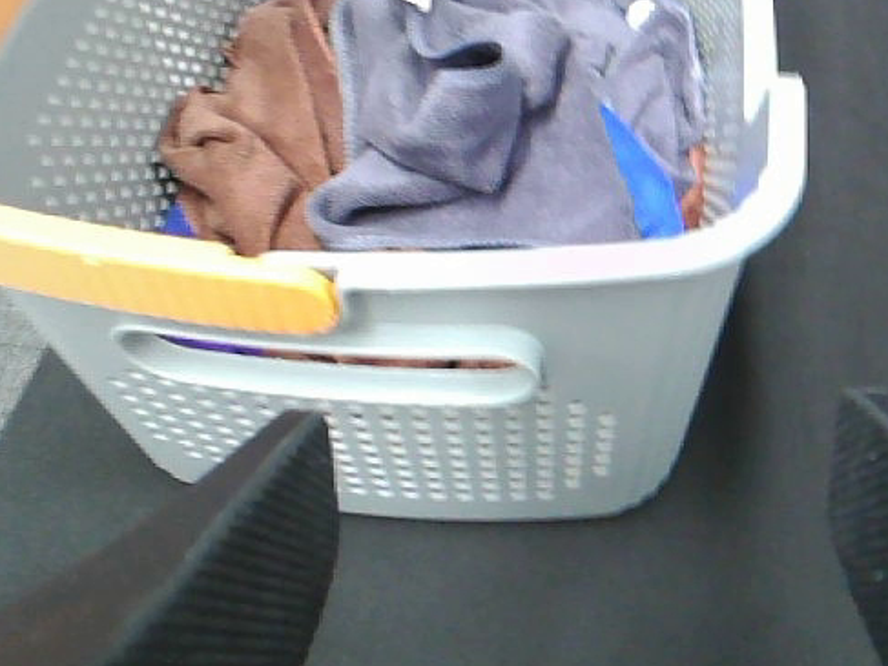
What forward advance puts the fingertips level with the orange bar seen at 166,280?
102 millimeters
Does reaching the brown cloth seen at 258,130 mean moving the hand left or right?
left
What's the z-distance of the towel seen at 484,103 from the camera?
361 millimeters
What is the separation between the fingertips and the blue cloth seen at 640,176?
312 millimeters
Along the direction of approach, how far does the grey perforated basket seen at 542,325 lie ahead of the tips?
118 millimeters
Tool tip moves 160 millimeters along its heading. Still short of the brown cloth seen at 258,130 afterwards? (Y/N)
Y
